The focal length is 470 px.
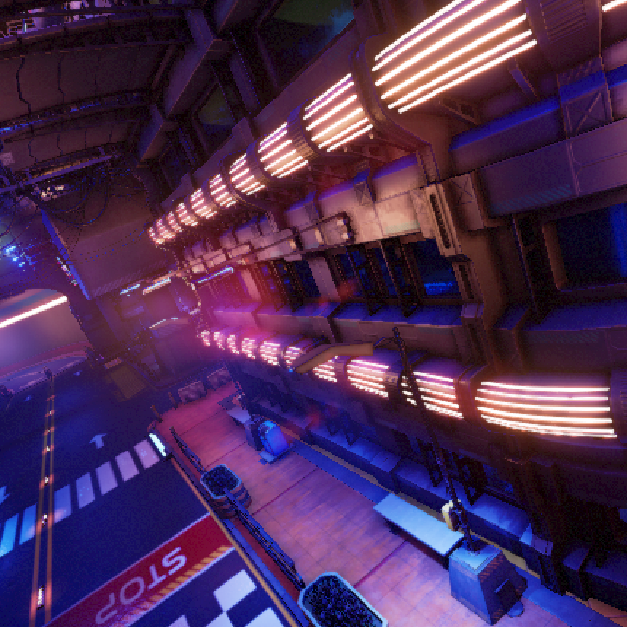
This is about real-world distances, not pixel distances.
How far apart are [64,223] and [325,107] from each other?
26799 mm

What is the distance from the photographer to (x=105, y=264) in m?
31.5

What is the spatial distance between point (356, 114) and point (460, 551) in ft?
26.0

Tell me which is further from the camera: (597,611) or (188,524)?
(188,524)

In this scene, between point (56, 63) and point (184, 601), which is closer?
point (56, 63)

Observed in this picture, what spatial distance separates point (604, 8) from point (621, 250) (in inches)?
114

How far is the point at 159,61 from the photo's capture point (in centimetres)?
1231

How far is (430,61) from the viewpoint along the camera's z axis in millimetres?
5319

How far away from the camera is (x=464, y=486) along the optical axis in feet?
32.9

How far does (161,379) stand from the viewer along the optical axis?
116 feet

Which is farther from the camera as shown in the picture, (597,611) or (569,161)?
(597,611)

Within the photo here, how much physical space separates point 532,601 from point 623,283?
6.14 metres

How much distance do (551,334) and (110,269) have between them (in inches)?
1216

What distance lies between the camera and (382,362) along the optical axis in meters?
9.33

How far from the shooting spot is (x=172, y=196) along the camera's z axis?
17330 mm

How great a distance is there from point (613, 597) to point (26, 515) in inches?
937

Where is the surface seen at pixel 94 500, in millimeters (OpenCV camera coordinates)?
(-9727, 8379, 20149)

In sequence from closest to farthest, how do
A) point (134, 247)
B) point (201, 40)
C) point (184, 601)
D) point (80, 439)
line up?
point (201, 40) → point (184, 601) → point (80, 439) → point (134, 247)

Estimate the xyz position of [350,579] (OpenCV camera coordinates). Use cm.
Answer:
(87, 622, 1034)

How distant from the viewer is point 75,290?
57824mm

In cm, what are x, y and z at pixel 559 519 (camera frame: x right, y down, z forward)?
(441, 372, 801)

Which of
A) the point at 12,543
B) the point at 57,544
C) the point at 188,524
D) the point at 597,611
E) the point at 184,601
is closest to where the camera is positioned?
the point at 597,611

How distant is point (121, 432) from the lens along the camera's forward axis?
27677mm
